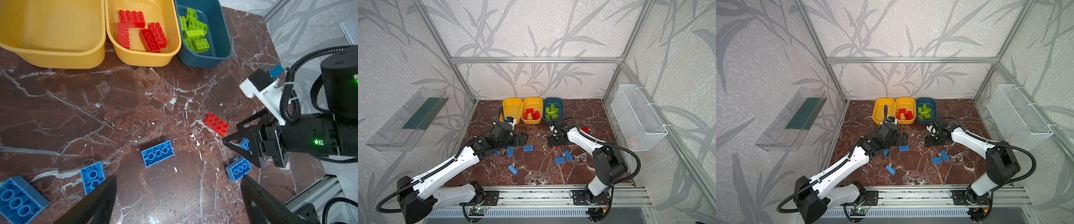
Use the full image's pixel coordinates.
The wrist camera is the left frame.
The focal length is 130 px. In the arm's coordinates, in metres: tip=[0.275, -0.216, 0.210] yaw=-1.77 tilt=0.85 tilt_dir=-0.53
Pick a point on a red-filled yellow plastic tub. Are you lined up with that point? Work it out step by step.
Red-filled yellow plastic tub: pixel (143, 58)
Going straight down, the gripper lands at: (145, 167)
Offset right in the picture ≈ -0.026 m
Offset up in the picture ≈ 0.216 m
Picture right, in the arm's axes = (cos(yaw), sin(yaw)) = (cos(-1.77), sin(-1.77)) = (-0.198, -0.980)
Picture up, in the arm's axes = (-sin(yaw), cos(yaw)) = (0.980, -0.198)
Move = offset right · picture right + offset up · picture up = -0.026 · (-0.198, -0.980) + 0.216 · (0.980, -0.198) = (0.217, -0.017) m
Goal = tip + move = (0.275, -0.216) + (0.217, -0.017) = (0.492, -0.233) m
Length of the move = √(0.217² + (-0.017)²) = 0.218 m
Lined up (within 0.02 m)? 0.218 ≥ 0.02, so no
